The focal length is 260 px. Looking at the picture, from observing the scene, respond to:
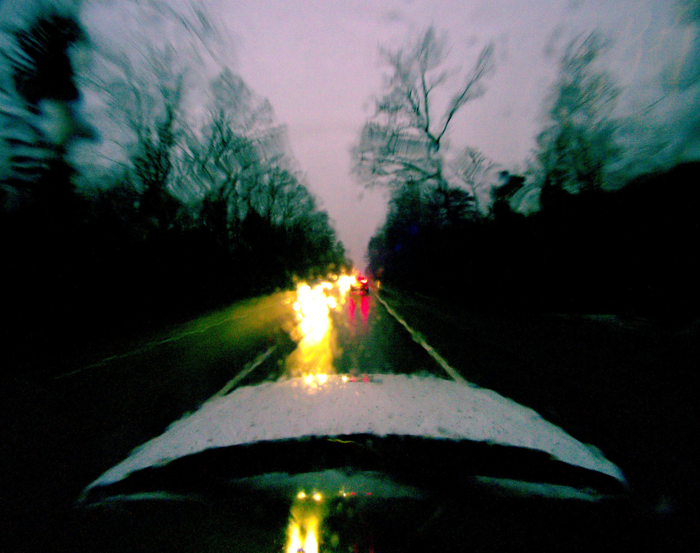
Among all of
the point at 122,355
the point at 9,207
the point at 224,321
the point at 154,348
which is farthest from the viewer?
the point at 9,207

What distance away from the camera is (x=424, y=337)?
20.9ft

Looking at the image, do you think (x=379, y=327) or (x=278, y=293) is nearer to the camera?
(x=379, y=327)

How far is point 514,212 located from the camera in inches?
637

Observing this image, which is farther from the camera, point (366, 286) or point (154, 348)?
point (366, 286)

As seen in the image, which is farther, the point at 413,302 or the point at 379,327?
the point at 413,302

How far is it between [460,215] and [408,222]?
283 inches

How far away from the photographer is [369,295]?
21.6 metres

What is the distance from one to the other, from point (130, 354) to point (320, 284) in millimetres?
17633

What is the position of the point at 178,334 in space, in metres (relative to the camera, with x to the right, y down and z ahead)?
(-5.17, 1.72, 7.68)

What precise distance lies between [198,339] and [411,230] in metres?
26.8

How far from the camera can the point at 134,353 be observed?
5.95 meters

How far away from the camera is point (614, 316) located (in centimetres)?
899

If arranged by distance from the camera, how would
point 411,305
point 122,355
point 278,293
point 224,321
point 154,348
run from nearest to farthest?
point 122,355, point 154,348, point 224,321, point 411,305, point 278,293

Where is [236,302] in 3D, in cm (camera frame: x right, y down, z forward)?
(-981, 220, 2161)

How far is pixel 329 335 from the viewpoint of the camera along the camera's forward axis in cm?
679

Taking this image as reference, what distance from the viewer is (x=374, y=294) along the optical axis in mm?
21635

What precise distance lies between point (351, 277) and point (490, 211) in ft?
36.6

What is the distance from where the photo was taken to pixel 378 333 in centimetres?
703

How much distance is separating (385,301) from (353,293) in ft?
22.7

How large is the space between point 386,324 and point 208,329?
19.5ft

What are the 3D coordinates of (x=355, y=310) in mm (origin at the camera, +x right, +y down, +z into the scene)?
(68, 2866, 21445)

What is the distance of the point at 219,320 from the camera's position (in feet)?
35.9
